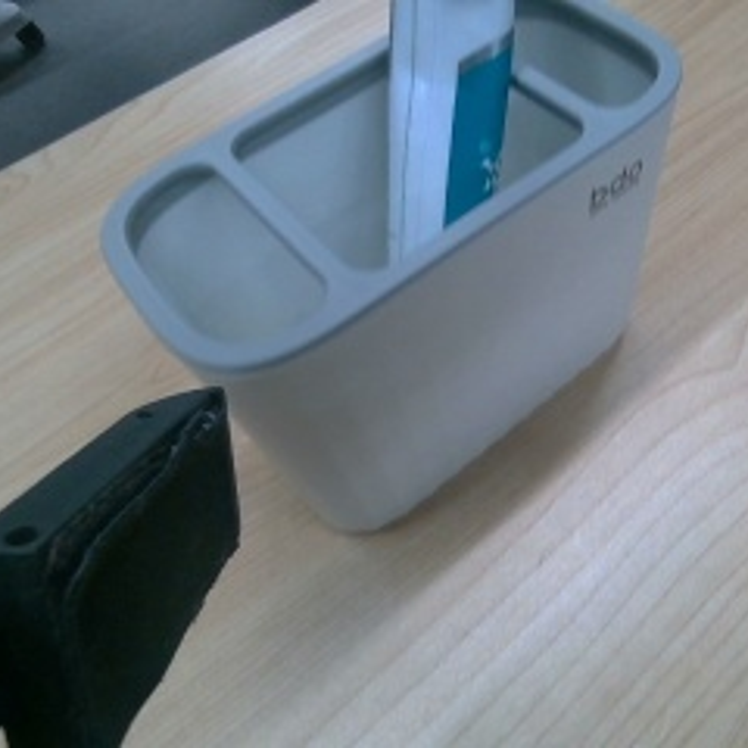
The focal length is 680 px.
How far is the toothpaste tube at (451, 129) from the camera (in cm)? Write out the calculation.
Actual size ≈ 3.0 cm
Edge pixels: (391, 129), (500, 129)
Apparent size = 500 - 391 = 109 px
Depth = focal length × actual size / apparent size = 680 × 3.0 / 109 = 18.7 cm
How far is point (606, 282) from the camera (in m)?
0.216
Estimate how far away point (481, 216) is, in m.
0.153
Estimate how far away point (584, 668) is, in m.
0.204
